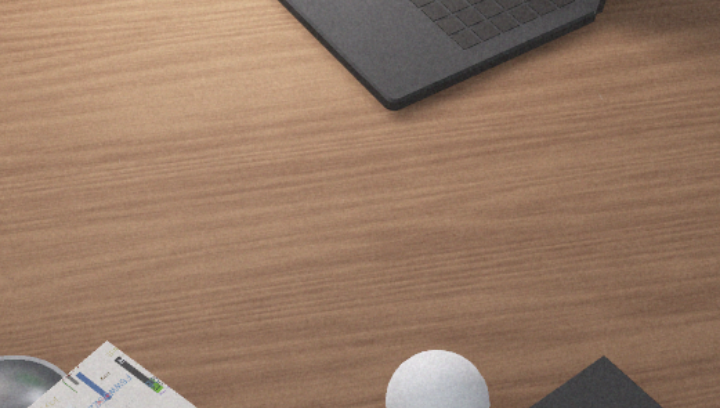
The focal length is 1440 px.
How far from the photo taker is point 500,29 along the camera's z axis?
110.8 cm

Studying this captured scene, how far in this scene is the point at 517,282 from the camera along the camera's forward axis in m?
0.956

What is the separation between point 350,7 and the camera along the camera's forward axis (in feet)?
3.657

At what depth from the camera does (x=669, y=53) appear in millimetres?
1124

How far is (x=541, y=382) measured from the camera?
90.3cm

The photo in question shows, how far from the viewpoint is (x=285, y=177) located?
100.4 cm

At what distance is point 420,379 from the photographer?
82.6 centimetres

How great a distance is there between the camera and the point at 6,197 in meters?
0.972

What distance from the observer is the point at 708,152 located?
105.2cm
